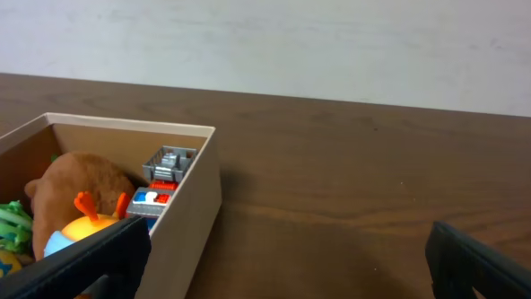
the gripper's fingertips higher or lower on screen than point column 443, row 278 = higher
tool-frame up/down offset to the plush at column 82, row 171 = down 57 mm
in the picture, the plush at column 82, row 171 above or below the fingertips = above
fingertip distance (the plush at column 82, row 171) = 226 mm
